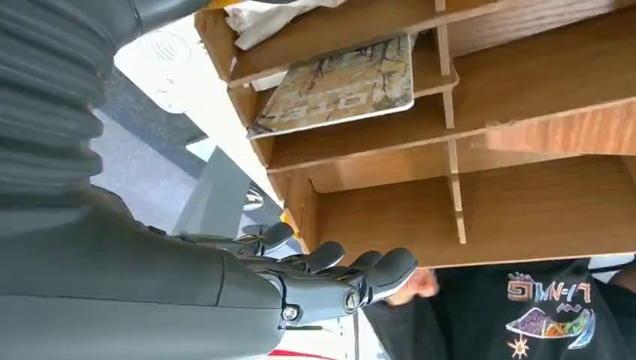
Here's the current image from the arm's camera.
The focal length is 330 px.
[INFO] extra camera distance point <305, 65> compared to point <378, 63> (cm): 2.6
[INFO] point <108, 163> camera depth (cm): 177.4
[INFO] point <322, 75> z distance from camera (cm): 12.9
